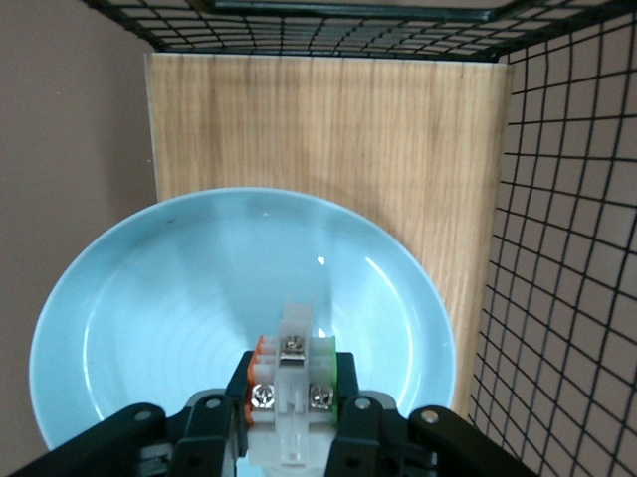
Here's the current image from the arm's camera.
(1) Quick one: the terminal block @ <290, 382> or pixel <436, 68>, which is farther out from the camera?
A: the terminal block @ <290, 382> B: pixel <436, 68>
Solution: B
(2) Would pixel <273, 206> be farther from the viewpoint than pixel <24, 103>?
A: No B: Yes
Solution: A
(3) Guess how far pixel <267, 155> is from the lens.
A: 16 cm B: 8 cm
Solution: A
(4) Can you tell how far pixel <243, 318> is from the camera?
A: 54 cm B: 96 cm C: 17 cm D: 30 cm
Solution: C
